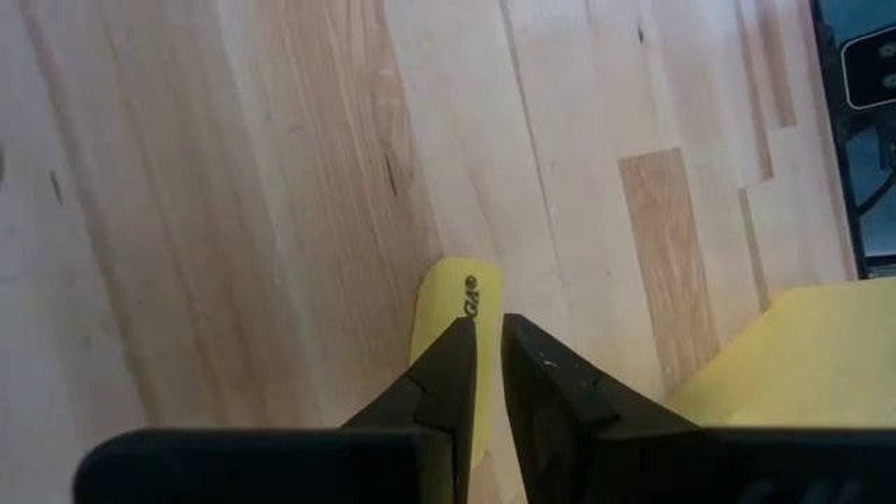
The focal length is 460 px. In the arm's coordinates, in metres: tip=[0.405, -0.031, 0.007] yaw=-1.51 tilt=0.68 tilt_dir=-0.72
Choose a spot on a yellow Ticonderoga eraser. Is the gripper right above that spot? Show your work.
Yellow Ticonderoga eraser: pixel (462, 291)
Spot straight below the gripper: (448, 331)
Gap right in the image ≈ 0.002 m
Gap up in the image ≈ 0.011 m
Image right, in the arm's axes = (cos(yaw), sin(yaw)) = (cos(-1.51), sin(-1.51)) = (0.061, -0.998)
Image up, in the arm's axes = (-sin(yaw), cos(yaw)) = (0.998, 0.061)
Move = gap right × image right + gap up × image up = 0.002 × (0.061, -0.998) + 0.011 × (0.998, 0.061) = (0.011, -0.001) m
Goal = tip + move = (0.405, -0.031) + (0.011, -0.001) = (0.416, -0.032) m
Distance to move = √(0.011² + (-0.001)²) = 0.011 m
Lined up (within 0.02 m)? 0.011 < 0.02, so yes
